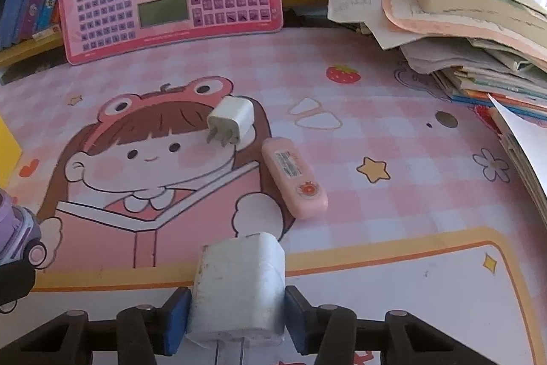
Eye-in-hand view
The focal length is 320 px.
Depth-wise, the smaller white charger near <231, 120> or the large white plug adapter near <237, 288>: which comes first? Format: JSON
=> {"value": "large white plug adapter"}
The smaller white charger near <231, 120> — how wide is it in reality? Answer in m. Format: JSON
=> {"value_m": 0.038}
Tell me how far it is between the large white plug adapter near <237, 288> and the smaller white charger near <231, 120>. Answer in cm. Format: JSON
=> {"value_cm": 14.3}
